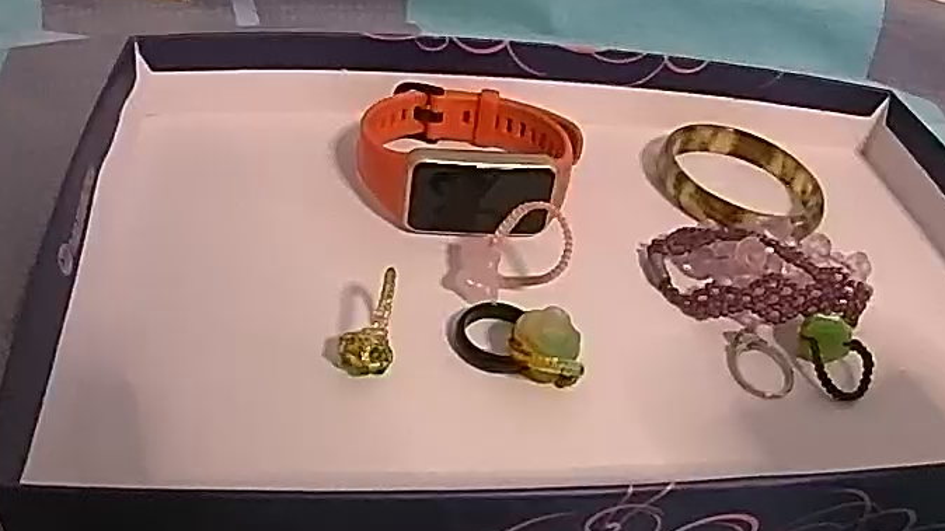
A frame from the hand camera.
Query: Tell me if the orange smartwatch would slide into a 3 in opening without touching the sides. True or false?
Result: true
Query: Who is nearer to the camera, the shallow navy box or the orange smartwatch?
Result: I'd say the shallow navy box.
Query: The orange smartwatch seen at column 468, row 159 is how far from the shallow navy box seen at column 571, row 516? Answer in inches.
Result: 4.5 in or so.
